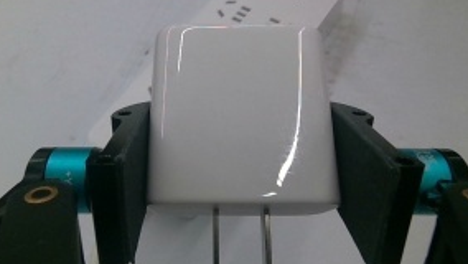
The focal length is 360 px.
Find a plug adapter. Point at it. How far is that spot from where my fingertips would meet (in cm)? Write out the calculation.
Where the fingertips would meet: at (238, 147), depth ≈ 11.2 cm
Plug adapter: at (243, 141), depth ≈ 9.1 cm
Forward = object depth - fingertip depth = 9.1 - 11.2 = -2.1 cm
Right of the fingertips ≈ -0.1 cm
Down from the fingertips ≈ -0.3 cm
Total distance = √(forward² + right² + down²) = √((-2.1)² + (-0.1)² + (-0.3)²) = 2.1 cm
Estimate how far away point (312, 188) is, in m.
0.09
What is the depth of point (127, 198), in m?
0.08
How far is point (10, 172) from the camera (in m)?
0.26
